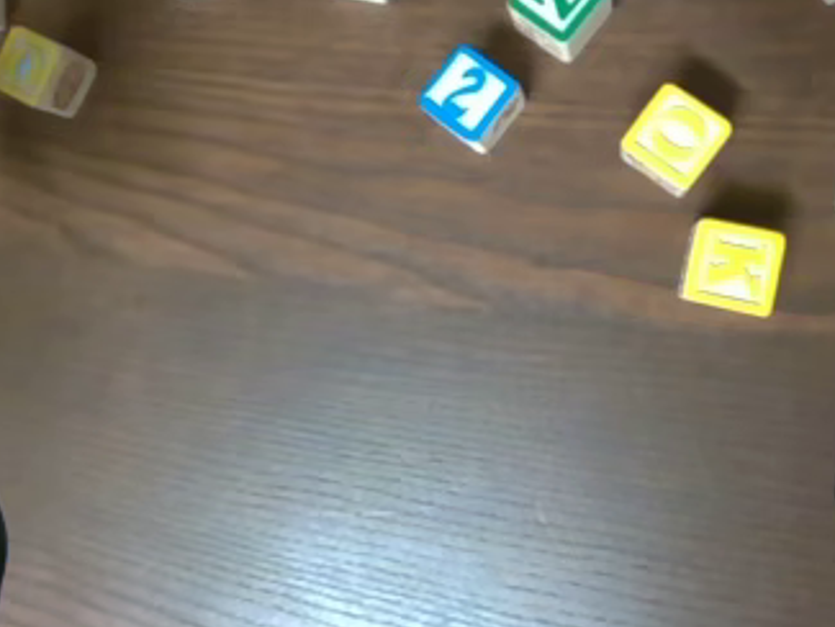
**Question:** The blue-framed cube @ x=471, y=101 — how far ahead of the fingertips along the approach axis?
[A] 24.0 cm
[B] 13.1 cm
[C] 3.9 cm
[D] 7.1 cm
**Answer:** [A]

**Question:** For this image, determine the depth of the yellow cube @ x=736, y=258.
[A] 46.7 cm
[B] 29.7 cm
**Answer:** [B]

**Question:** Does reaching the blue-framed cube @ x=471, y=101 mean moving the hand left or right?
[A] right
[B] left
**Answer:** [A]

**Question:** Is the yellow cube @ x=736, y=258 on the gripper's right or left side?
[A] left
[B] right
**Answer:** [B]

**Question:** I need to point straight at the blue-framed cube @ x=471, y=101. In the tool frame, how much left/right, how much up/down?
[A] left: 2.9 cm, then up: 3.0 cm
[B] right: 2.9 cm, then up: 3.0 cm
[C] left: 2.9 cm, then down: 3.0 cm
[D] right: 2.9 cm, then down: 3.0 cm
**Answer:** [D]

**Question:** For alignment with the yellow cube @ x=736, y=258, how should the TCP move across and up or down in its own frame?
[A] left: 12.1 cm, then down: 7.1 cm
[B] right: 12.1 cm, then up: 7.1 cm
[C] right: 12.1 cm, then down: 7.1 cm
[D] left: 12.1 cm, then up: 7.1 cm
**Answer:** [C]

